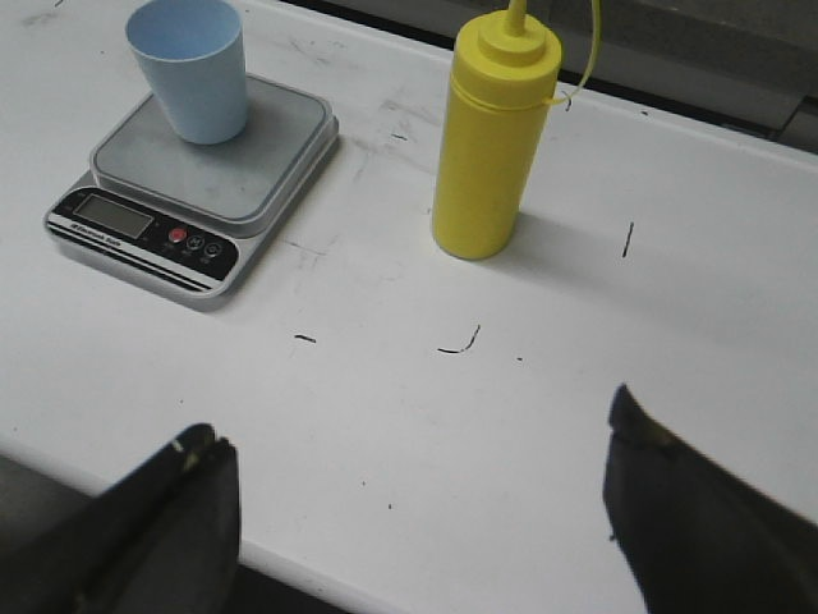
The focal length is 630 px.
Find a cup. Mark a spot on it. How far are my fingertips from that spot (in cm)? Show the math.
Where the fingertips would meet: pixel (421, 465), depth ≈ 11.7 cm
Cup: pixel (185, 41), depth ≈ 45.1 cm
Forward = object depth − fingertip depth = 45.1 − 11.7 = 33.4 cm
Right of the fingertips ≈ -15.9 cm
Down from the fingertips ≈ -21.0 cm
Straight-line distance = √(forward² + right² + down²) = √(33.4² + (-15.9)² + (-21.0)²) = 42.5 cm
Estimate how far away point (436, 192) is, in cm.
45.1
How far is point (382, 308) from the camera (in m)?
0.45
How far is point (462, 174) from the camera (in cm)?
40.6
